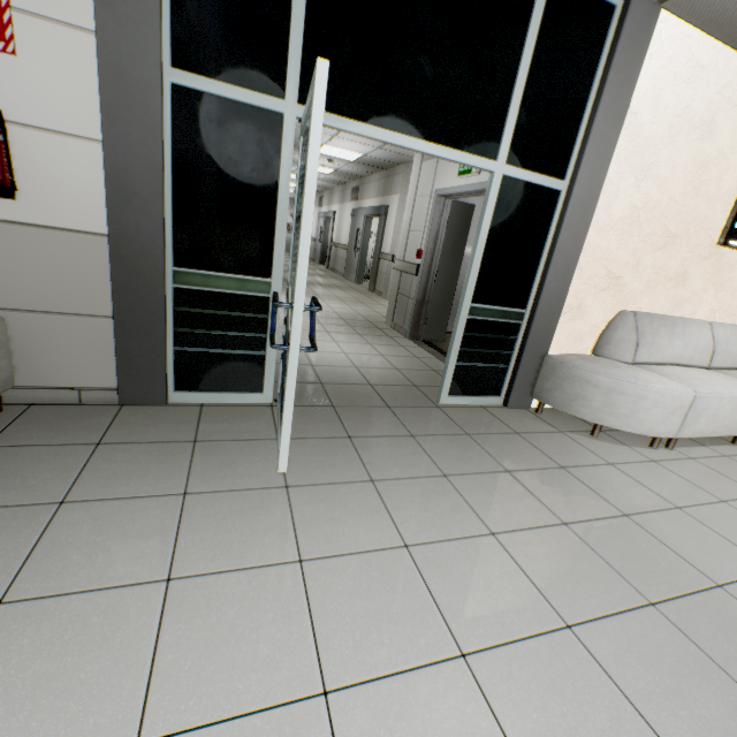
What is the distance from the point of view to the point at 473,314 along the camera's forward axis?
3.27 m

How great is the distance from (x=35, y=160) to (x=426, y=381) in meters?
3.43

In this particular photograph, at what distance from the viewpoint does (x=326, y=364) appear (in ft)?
13.3

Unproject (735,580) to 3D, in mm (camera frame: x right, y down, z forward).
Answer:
(1873, 1085, 1882)

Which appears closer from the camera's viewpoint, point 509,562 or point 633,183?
point 509,562

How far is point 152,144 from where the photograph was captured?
2115 mm

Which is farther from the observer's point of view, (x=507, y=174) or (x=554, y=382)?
(x=554, y=382)

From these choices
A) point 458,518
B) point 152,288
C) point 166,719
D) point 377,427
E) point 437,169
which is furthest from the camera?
point 437,169

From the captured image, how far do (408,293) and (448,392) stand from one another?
2812 millimetres

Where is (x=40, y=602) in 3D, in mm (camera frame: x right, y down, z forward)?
(-1110, 794, 1248)

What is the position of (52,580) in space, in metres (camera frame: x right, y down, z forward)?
(-1.14, 0.76, 1.32)

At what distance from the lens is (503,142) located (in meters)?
2.79

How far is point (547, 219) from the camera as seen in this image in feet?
10.4

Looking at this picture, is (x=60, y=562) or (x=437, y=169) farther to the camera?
(x=437, y=169)

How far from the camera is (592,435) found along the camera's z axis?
332 centimetres

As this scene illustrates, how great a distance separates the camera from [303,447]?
241 cm

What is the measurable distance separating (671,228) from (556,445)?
2.46 meters

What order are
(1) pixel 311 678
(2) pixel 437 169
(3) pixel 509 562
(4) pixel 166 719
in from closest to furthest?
1. (4) pixel 166 719
2. (1) pixel 311 678
3. (3) pixel 509 562
4. (2) pixel 437 169

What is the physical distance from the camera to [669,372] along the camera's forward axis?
3.44 metres

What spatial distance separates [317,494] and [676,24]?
14.2 ft

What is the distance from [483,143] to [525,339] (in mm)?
1693

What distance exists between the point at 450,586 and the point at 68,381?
2622 mm

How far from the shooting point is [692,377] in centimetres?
340
